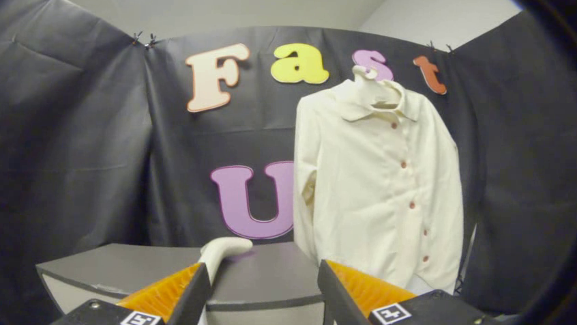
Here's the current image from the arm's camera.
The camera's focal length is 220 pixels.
more remote of the cream button-up shirt at (379, 181) and the grey table at (109, 270): the cream button-up shirt
distance from camera to the point at (361, 89): 485 millimetres
the point at (269, 203) distance from lens: 746 millimetres
